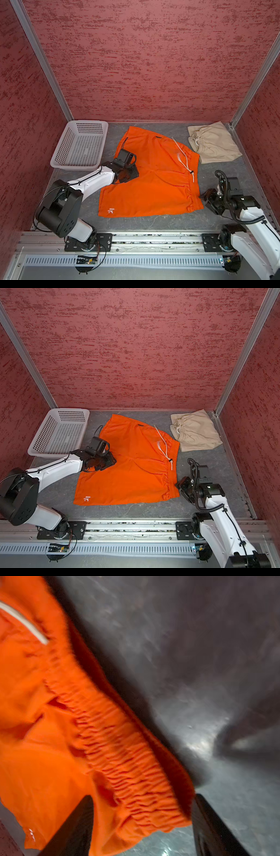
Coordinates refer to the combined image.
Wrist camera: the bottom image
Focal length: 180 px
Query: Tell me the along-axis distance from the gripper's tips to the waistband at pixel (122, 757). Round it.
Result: 3 centimetres
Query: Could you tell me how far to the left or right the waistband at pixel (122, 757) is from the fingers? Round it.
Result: 1 centimetre left
